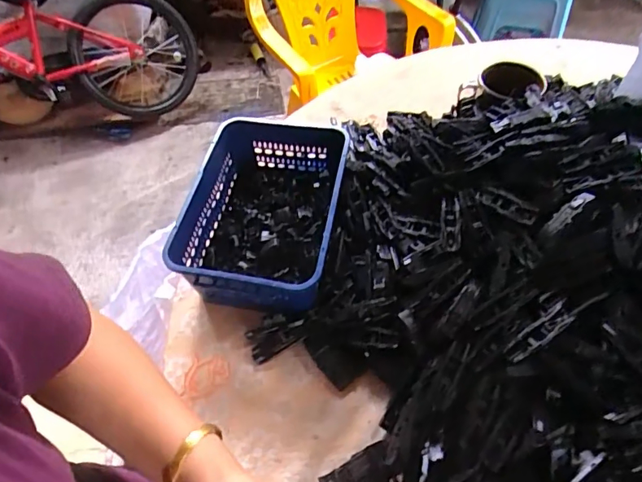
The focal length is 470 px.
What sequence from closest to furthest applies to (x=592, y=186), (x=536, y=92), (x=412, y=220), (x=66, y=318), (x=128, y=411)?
(x=66, y=318) < (x=128, y=411) < (x=592, y=186) < (x=412, y=220) < (x=536, y=92)

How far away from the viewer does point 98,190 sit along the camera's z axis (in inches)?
68.08

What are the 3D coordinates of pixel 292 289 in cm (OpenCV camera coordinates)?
(-2.9, 5.0, 48.5)

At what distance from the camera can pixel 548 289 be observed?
1.584 feet

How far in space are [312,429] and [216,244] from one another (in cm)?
25.2

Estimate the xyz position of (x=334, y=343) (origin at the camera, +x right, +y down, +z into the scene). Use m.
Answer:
(0.016, 0.116, 0.534)

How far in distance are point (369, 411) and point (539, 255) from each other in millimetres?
245

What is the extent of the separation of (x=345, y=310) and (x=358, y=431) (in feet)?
0.43

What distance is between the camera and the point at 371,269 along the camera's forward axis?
1.848 ft

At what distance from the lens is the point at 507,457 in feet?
1.43

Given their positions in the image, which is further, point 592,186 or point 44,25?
point 44,25

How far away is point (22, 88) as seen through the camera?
164.7cm

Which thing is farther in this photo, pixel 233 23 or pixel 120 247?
pixel 233 23

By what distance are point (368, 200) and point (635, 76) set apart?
1.218 feet

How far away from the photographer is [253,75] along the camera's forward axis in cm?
235.0

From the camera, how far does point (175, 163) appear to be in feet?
6.07

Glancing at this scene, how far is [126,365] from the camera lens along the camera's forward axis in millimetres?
359

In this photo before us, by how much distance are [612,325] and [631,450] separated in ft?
0.36

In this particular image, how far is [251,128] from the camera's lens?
2.090ft

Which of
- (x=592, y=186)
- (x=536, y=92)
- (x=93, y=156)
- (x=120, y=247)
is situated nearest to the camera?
(x=592, y=186)

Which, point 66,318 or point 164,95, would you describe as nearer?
point 66,318

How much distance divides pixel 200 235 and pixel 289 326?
0.538 feet

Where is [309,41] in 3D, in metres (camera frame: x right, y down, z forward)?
(-0.042, -0.742, 1.750)
